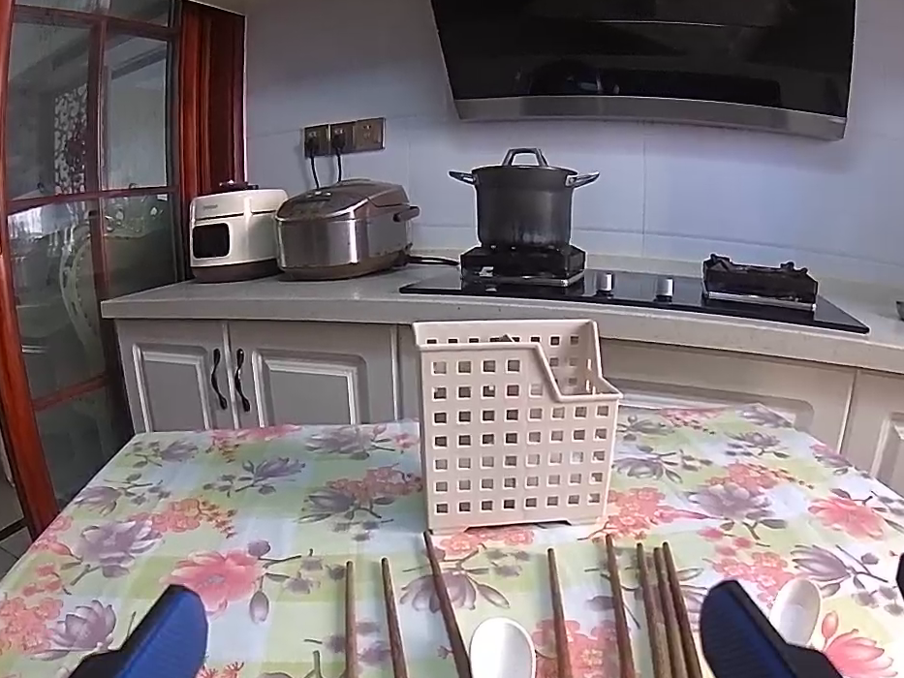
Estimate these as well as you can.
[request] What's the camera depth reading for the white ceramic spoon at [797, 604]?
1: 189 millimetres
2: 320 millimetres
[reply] 2: 320 millimetres
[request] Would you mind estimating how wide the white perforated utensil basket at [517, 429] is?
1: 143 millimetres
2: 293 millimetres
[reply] 1: 143 millimetres
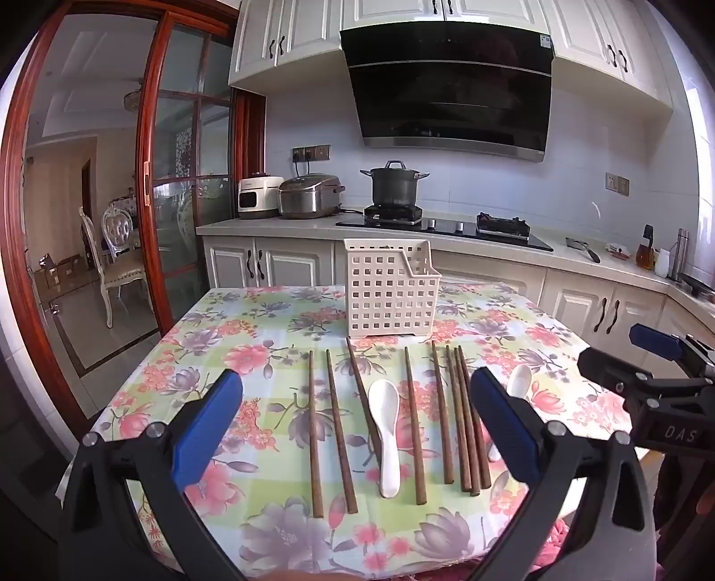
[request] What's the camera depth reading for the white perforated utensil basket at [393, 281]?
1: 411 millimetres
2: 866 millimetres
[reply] 1: 411 millimetres
